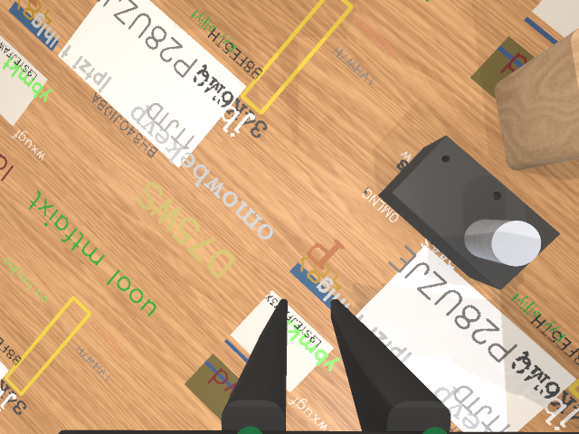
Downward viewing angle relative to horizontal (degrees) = 85
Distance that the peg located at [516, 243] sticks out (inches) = 0.8
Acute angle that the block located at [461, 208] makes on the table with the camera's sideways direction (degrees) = 43
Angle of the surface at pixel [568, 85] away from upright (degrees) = 0
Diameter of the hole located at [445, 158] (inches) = 0.2
